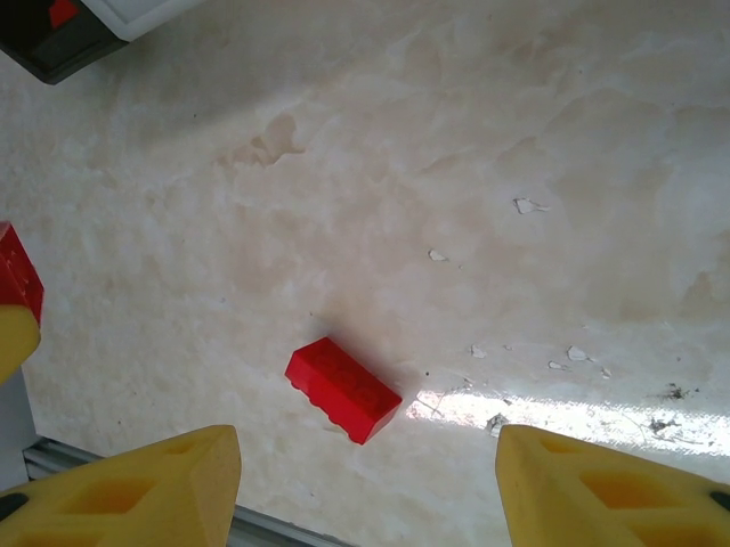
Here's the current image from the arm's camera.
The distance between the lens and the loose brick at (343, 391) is 25.2 centimetres.
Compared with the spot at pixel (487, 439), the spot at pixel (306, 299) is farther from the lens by 5.3 centimetres.
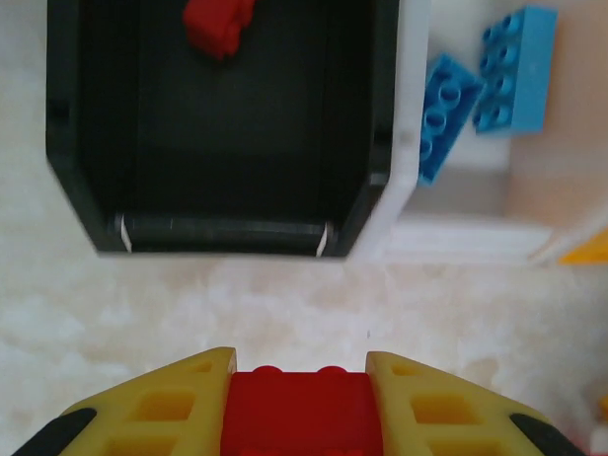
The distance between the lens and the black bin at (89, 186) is 14.2 centimetres.
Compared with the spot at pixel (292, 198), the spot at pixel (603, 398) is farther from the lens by 5.6 centimetres.
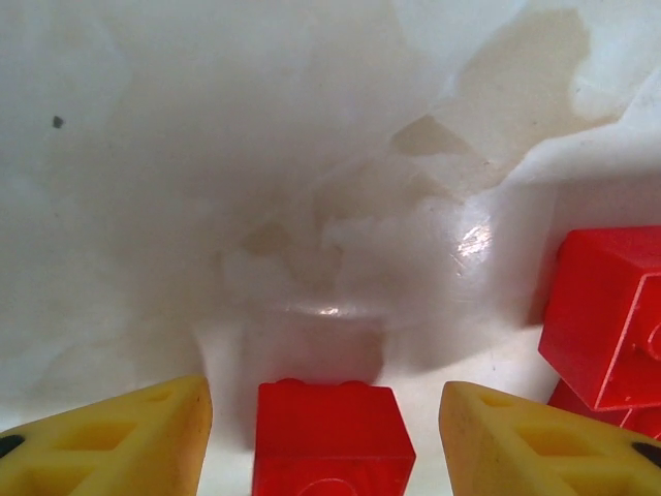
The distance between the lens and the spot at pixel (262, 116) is 7.4 centimetres.
